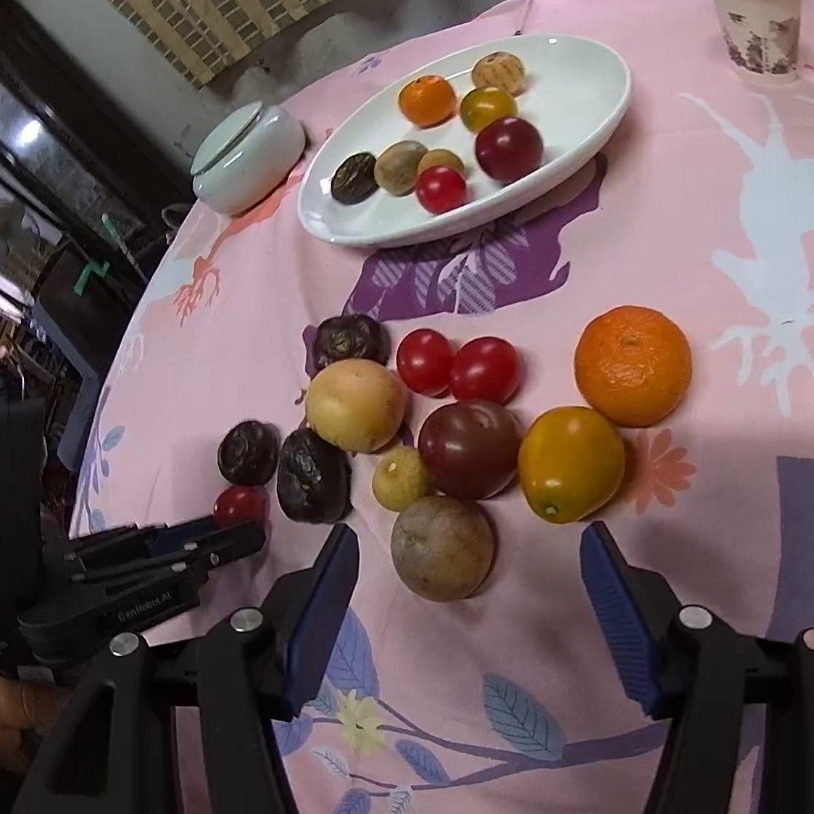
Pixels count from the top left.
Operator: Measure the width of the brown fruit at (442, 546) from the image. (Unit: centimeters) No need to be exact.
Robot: 4 centimeters
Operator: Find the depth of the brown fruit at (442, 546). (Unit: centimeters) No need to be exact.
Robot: 15 centimeters
